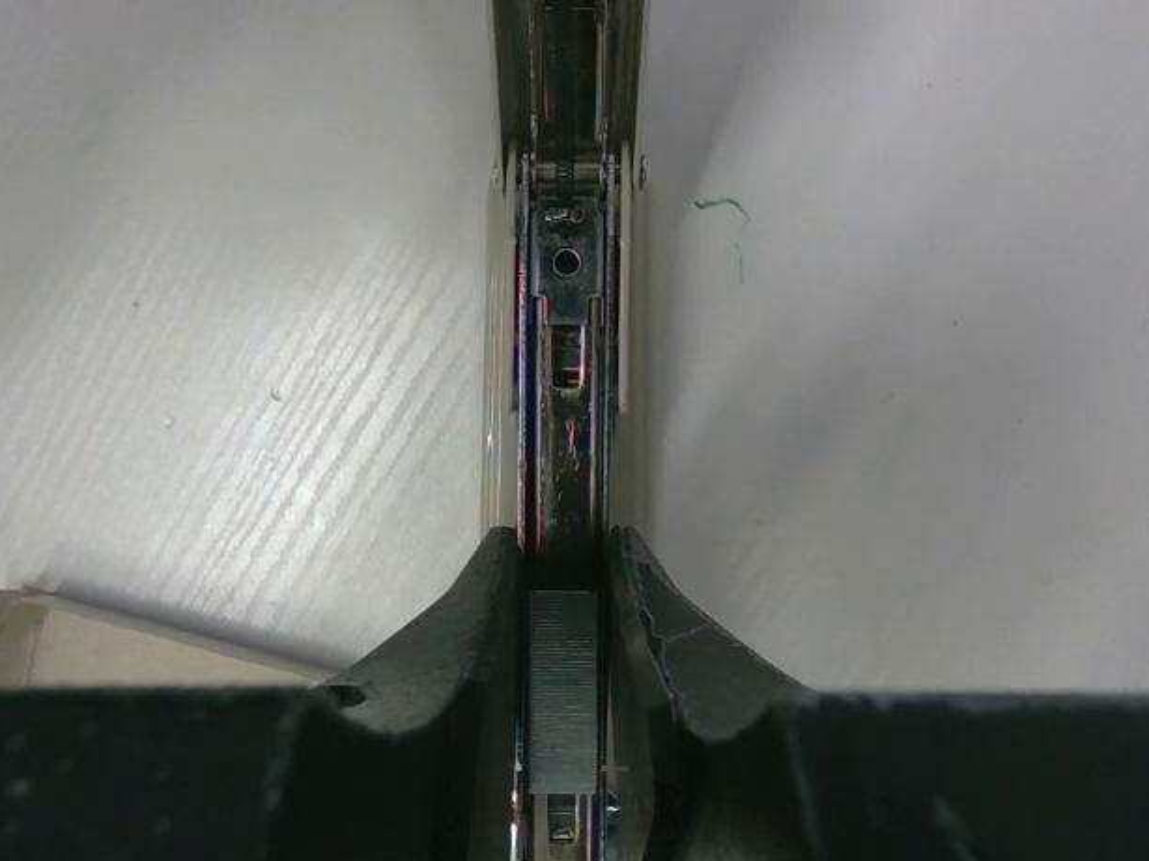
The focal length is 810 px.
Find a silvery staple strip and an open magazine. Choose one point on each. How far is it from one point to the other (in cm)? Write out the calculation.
Silvery staple strip: at (565, 682), depth ≈ 12.4 cm
Open magazine: at (565, 281), depth ≈ 12.5 cm
Offset in the image plane ≈ 6.2 cm
Depth offset = 12.5 - 12.4 = 0.1 cm
Total distance = sqrt(offset in the image plane^2 + depth offset^2) = sqrt(6.2^2 + 0.1^2) = 6.2 cm
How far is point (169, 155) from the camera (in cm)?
16.1
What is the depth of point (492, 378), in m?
0.160
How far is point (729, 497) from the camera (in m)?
0.162
